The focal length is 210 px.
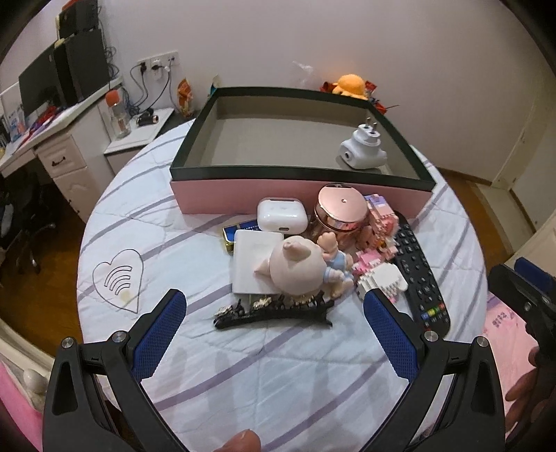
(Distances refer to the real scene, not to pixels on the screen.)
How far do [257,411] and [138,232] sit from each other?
0.203 metres

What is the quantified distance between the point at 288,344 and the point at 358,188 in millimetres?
156

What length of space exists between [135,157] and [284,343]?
338 mm

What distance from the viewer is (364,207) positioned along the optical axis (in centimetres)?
17.3

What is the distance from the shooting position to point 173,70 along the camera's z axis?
82.9cm

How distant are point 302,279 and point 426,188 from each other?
0.186 m

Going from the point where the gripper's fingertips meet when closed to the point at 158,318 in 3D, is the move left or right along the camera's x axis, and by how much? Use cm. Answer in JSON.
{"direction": "left", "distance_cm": 5.0}

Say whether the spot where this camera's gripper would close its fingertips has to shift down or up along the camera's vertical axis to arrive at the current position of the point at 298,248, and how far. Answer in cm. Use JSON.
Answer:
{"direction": "up", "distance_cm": 2.3}

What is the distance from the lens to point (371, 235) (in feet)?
0.600

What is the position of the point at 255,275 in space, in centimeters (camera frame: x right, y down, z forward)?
(-1.4, 3.6, 16.2)

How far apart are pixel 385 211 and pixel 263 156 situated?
173 mm

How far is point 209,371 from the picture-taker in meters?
0.130

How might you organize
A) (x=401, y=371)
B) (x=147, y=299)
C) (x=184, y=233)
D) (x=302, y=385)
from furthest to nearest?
(x=184, y=233)
(x=147, y=299)
(x=302, y=385)
(x=401, y=371)

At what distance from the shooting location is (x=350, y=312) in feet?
0.542

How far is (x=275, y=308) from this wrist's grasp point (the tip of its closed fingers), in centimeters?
3.5

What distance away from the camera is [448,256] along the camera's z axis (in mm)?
199

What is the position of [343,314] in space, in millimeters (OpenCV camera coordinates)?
(60, 72, 164)

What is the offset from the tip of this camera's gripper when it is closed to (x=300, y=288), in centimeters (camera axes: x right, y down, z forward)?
(1.9, 0.6, 1.0)

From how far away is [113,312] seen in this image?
0.145 m

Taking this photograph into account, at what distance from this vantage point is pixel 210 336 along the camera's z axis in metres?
0.147

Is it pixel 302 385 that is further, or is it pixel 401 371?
pixel 302 385

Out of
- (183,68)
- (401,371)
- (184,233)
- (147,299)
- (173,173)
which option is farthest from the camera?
(183,68)

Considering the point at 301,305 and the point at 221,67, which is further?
the point at 221,67

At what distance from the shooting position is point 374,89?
950 millimetres

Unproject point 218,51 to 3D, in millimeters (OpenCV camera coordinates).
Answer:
(-277, -907, 795)

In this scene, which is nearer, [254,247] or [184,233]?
[254,247]

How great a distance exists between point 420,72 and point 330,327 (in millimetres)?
1564
